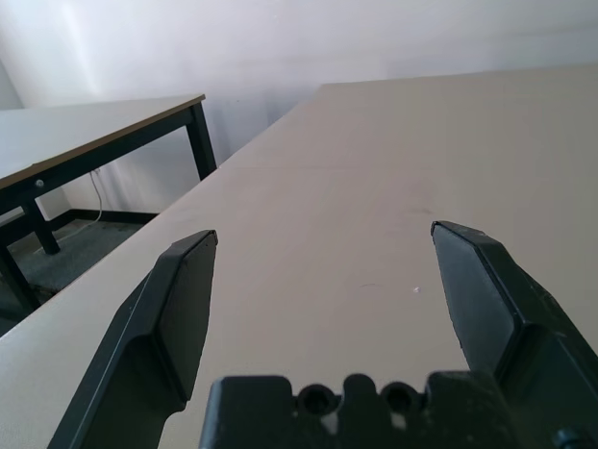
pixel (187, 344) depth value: 9.4 centimetres.
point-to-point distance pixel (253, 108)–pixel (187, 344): 173.4 centimetres.
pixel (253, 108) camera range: 172.5 centimetres.
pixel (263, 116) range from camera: 172.8 centimetres.
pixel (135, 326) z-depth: 7.8 centimetres.
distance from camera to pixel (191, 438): 19.7 centimetres.
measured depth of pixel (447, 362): 21.7 centimetres.
